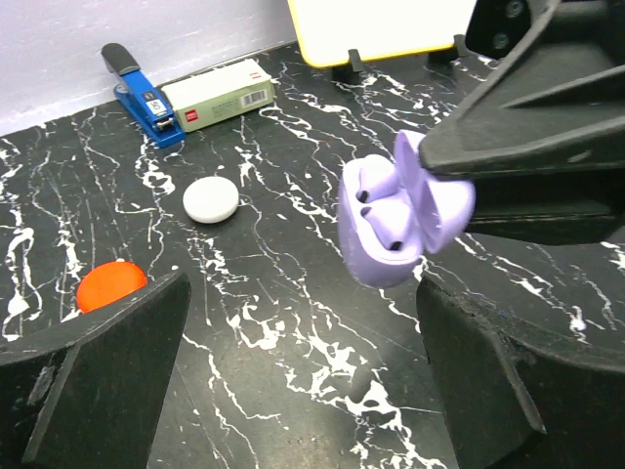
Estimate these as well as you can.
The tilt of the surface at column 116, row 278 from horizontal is 5 deg.
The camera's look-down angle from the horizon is 51 deg.
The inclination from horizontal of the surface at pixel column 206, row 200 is 10 deg.
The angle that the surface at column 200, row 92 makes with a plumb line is 86 deg.
